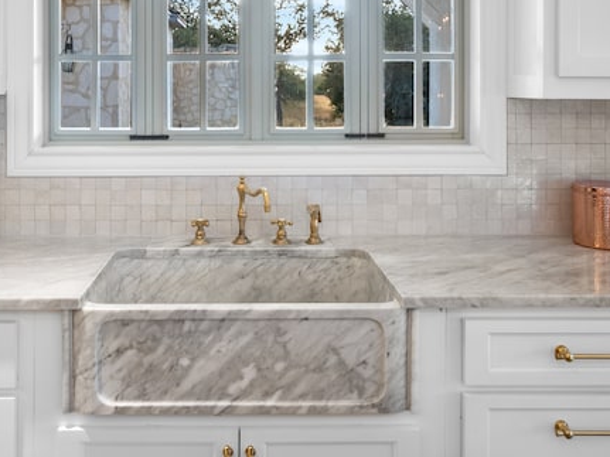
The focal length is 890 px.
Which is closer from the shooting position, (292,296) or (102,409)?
(102,409)

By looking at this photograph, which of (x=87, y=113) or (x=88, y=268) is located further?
(x=87, y=113)

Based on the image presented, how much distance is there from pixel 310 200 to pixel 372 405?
84cm

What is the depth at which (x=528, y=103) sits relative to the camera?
8.62ft

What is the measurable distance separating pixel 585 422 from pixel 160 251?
3.75ft

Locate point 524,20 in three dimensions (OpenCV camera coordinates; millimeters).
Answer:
(595, -565, 2430)

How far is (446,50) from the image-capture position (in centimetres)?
273

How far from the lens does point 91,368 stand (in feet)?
6.10

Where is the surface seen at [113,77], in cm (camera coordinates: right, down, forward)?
(-58, -46, 267)

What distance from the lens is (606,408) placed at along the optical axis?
1.94m

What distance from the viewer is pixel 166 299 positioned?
2405 millimetres

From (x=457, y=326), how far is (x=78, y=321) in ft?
2.65

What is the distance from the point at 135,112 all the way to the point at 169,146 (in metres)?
0.17

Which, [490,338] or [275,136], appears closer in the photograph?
[490,338]

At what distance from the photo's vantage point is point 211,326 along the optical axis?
6.18ft

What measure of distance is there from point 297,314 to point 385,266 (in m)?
0.39

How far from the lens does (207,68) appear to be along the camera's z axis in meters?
2.68

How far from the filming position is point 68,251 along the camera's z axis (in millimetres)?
2350

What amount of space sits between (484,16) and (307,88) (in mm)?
558

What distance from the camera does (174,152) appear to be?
2575 millimetres

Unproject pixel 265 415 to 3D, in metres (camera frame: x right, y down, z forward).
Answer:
(-0.08, 0.40, 1.89)
